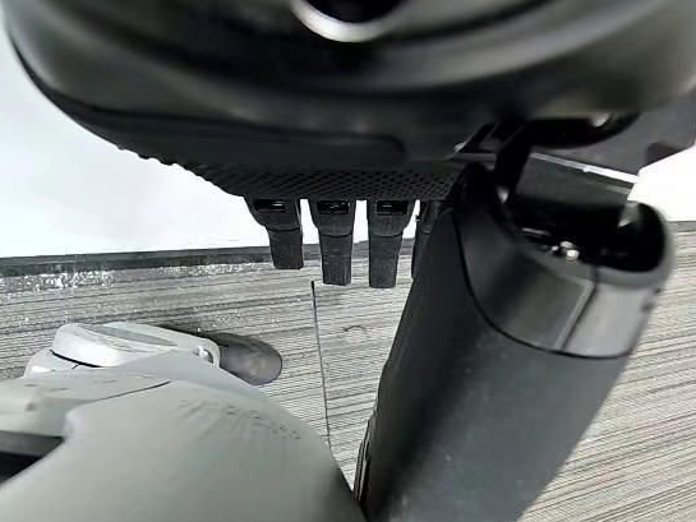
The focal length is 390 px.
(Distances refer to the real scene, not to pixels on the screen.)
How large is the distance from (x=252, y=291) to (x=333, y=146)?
54.6 cm

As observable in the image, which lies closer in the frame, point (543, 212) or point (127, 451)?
point (543, 212)

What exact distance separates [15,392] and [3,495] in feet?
0.128

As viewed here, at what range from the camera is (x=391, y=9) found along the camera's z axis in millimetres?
43

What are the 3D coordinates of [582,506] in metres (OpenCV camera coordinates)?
(0.454, 0.475, 0.717)

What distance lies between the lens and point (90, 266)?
0.536m

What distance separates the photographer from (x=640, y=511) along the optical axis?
2.532 feet

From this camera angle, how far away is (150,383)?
4.52 inches

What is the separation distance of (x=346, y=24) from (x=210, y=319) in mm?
569

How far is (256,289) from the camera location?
0.583 m

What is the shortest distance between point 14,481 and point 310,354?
1.782ft

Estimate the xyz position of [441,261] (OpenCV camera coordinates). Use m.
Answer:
(0.014, 0.000, 0.059)

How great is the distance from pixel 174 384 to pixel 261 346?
47.3cm

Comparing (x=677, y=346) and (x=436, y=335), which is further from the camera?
(x=677, y=346)

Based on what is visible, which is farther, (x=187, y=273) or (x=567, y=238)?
(x=187, y=273)

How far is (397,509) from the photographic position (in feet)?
0.257

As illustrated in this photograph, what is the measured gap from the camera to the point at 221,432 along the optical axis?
94 mm

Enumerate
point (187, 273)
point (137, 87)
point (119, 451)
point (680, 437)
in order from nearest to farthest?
point (137, 87) < point (119, 451) < point (187, 273) < point (680, 437)

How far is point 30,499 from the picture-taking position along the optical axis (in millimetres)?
68

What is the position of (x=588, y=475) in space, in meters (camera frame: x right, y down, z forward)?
(0.468, 0.419, 0.725)

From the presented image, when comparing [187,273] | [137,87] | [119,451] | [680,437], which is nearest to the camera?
[137,87]

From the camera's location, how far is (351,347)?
61.9 centimetres

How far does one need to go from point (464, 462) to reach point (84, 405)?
8.5cm
